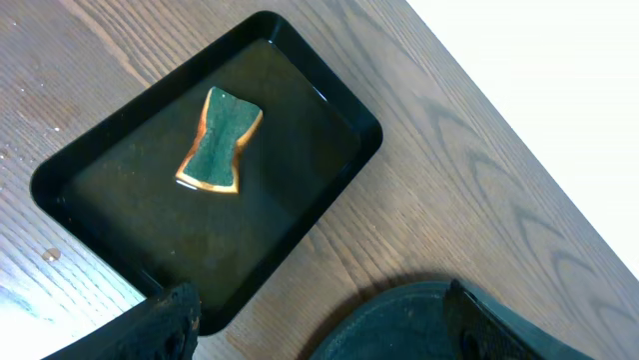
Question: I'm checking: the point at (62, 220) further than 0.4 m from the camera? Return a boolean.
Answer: False

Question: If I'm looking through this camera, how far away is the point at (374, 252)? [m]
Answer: 0.369 m.

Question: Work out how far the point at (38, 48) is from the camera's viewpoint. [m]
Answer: 0.283 m.

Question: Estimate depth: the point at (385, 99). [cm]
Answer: 41.3 cm.

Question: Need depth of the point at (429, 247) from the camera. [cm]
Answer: 39.8 cm.

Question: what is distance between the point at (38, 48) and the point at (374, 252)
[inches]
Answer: 14.9 in.

